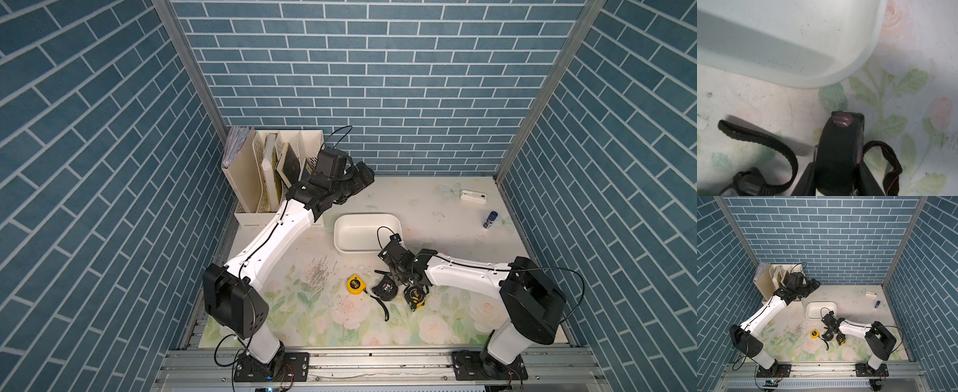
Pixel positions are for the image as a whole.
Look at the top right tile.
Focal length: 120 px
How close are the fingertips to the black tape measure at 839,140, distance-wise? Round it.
1 in
